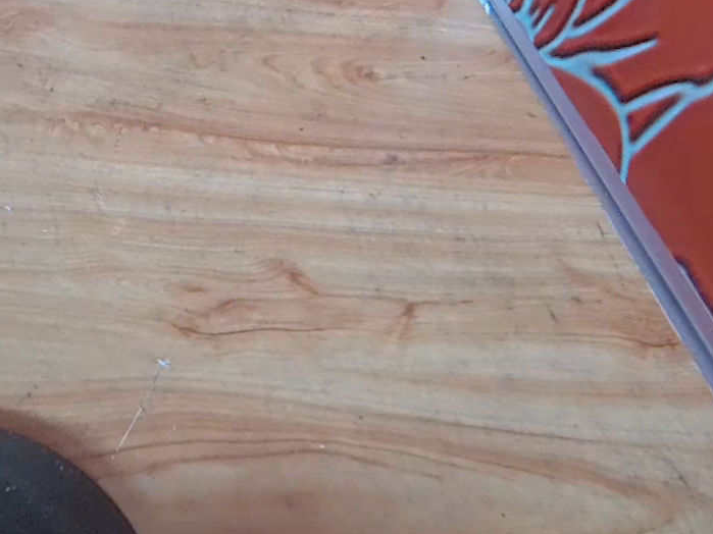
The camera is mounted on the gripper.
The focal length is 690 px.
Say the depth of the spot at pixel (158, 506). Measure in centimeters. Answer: 17.2 centimetres
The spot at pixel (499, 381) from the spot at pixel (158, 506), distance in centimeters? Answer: 12.2 centimetres
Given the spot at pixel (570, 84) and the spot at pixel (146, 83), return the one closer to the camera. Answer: the spot at pixel (146, 83)
